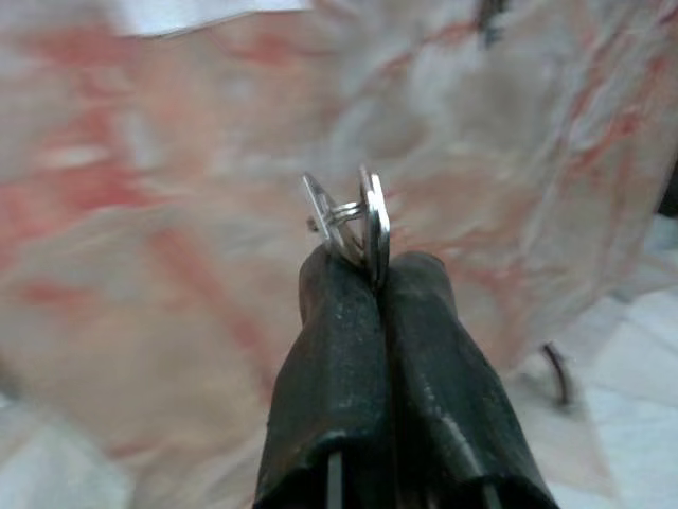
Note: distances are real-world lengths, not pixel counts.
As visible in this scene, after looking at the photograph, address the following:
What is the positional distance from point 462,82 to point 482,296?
0.286 metres

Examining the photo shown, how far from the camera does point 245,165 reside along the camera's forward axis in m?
0.275

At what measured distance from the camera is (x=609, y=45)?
43.0cm

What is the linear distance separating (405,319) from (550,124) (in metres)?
0.447

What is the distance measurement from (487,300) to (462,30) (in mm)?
343

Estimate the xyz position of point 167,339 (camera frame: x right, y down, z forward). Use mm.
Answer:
(-126, 62, 309)

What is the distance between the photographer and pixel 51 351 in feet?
0.873

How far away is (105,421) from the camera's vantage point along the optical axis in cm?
31.6

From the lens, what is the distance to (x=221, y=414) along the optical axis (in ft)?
1.252

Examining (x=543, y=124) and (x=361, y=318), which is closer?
(x=361, y=318)

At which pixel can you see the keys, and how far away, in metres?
[350, 217], 0.086 metres

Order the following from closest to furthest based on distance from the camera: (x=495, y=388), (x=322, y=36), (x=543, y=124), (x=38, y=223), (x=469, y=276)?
(x=495, y=388) → (x=38, y=223) → (x=322, y=36) → (x=543, y=124) → (x=469, y=276)

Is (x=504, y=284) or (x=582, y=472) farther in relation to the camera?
(x=582, y=472)

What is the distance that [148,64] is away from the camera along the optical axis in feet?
0.714

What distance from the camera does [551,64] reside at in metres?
0.394

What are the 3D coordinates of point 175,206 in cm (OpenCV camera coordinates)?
(-10.2, -2.9, 26.3)

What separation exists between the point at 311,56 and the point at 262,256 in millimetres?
141

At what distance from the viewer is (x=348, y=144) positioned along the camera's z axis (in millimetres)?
312
